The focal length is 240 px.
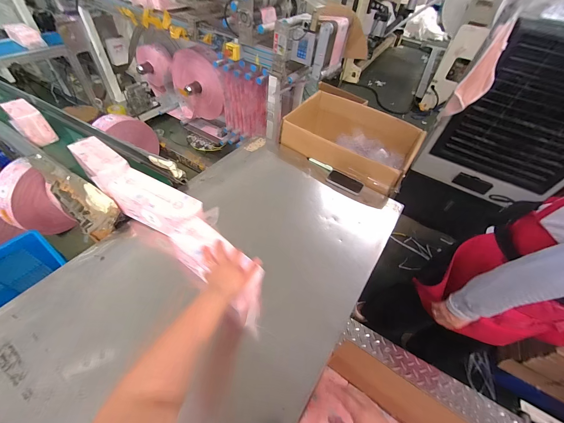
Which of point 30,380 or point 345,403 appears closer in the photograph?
point 345,403

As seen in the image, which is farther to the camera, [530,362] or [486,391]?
[486,391]

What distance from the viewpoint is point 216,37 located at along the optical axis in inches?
59.56

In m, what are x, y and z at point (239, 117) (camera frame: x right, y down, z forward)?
(-0.338, -0.744, 1.928)

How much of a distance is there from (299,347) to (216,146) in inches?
74.86

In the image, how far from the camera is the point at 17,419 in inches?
19.16

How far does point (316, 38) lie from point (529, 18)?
87.8 cm

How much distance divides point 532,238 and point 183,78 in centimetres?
223.2

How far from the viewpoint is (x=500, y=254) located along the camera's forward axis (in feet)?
2.09

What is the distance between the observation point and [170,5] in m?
1.69

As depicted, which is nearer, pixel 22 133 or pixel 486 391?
pixel 22 133

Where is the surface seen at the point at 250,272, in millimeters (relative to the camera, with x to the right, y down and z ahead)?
(-74, 140, 565)

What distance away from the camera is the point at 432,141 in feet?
5.07

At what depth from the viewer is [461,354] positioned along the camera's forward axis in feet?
4.72

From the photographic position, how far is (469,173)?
1.57 metres

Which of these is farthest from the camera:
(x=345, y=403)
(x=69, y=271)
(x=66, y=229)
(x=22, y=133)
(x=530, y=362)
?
(x=66, y=229)

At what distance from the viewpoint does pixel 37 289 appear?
2.120ft

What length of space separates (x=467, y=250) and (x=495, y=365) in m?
1.26

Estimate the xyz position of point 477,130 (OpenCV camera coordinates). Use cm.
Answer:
(111.3, -45.9, 139.4)

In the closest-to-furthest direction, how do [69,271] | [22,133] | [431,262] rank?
[69,271] → [431,262] → [22,133]

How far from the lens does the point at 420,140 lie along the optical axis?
3.467 ft

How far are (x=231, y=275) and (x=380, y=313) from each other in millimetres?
1507

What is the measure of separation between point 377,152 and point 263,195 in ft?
2.22
